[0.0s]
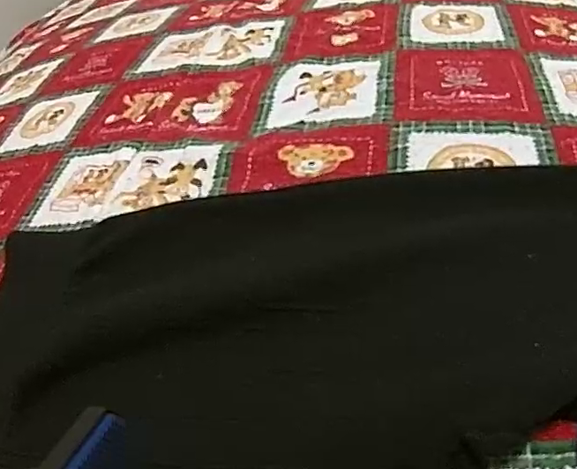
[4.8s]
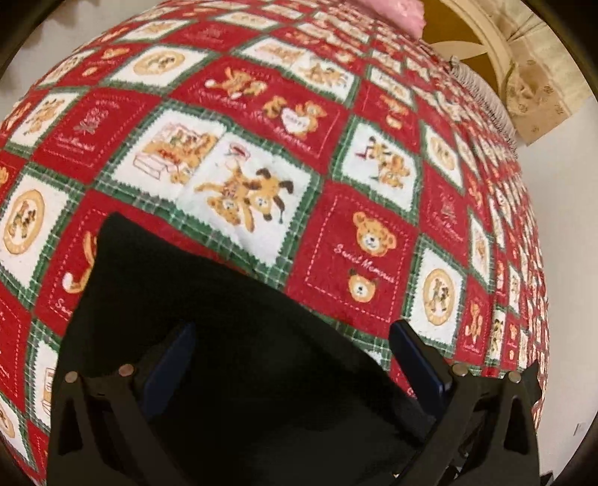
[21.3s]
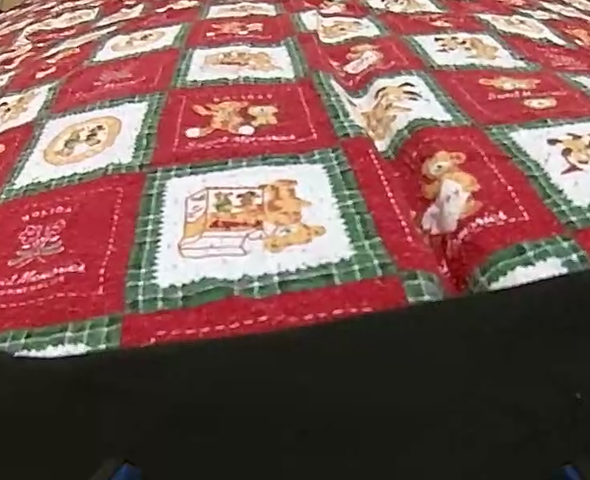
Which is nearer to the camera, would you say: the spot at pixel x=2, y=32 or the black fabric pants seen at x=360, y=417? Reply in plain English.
It's the black fabric pants seen at x=360, y=417.
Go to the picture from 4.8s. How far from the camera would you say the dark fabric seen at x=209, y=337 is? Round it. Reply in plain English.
0.11 metres.
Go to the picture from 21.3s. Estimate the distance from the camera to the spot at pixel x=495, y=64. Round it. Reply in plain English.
Somewhere near 0.33 metres.
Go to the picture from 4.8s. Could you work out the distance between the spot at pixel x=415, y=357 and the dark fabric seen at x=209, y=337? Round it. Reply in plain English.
Just about 0.10 metres.
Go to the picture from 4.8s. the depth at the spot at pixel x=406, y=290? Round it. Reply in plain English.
Roughly 0.17 metres.
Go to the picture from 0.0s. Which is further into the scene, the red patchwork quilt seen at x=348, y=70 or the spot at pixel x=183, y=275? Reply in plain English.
The red patchwork quilt seen at x=348, y=70, by depth.
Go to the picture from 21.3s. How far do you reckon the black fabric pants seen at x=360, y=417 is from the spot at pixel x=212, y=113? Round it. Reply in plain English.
They're about 0.22 metres apart.
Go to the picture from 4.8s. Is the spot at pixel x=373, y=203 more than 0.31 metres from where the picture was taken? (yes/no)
no
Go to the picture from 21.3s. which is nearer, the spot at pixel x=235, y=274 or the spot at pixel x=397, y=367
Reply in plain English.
The nearer one is the spot at pixel x=397, y=367.
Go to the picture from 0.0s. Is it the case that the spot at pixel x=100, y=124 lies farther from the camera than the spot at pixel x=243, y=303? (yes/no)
yes
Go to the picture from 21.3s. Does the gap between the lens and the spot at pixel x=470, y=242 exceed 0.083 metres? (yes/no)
yes
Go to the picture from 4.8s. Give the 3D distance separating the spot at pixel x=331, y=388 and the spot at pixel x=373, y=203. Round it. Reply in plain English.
Straight line: 0.14 metres.
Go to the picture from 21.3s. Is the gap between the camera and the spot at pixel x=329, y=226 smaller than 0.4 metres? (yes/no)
yes
